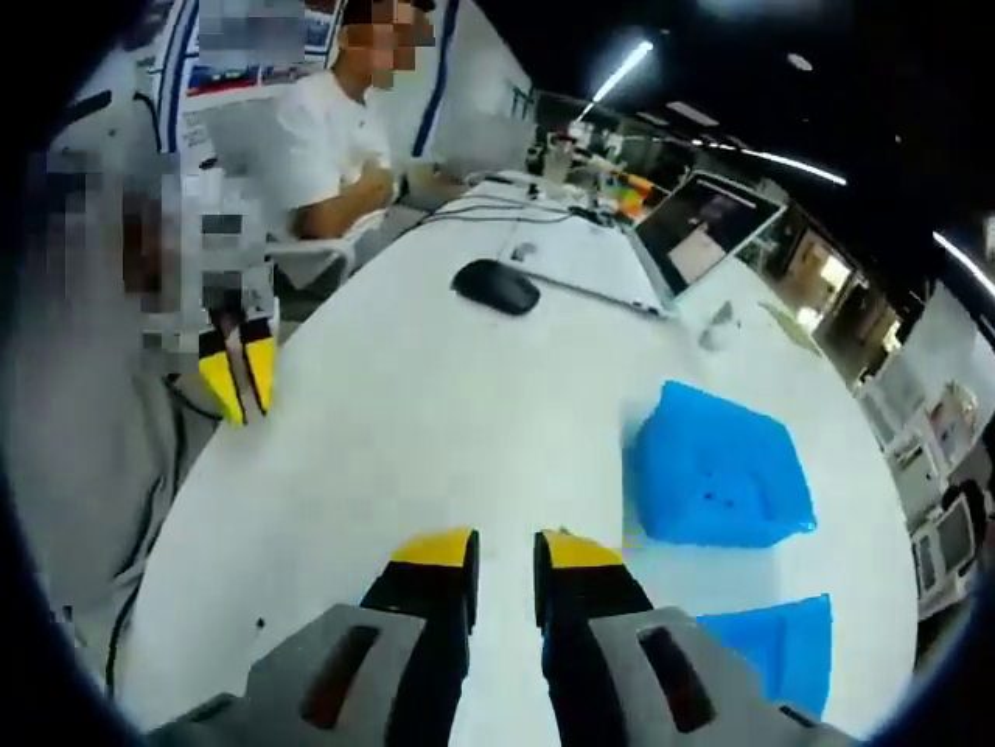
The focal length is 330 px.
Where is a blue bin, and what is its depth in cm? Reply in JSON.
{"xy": [717, 467], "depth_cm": 25.0}
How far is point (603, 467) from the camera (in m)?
0.234
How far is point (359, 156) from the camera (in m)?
0.586
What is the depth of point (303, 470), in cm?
17.8
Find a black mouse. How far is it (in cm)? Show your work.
Position in the image: (485, 280)
Endpoints: (460, 270), (536, 302)
Apparent size = sqrt((536 - 460)**2 + (302 - 270)**2) = 82 px
Physical size ~ 9.3 cm
Distance from the camera = focal length * physical size / apparent size = 330 * 9.3 / 82 = 37.4 cm
